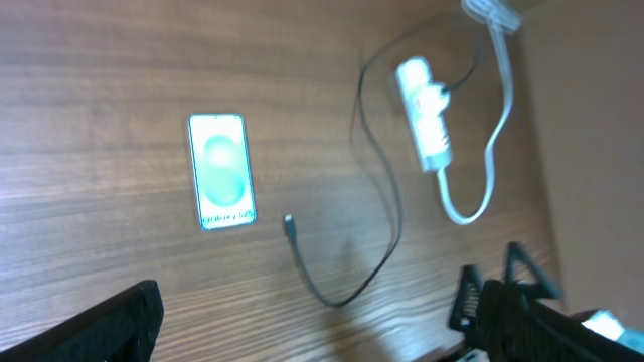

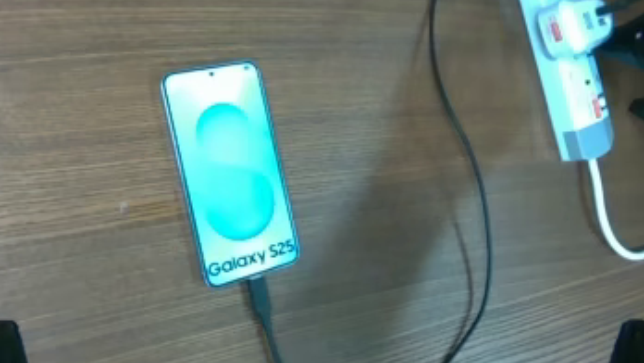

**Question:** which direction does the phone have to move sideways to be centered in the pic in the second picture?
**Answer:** Right

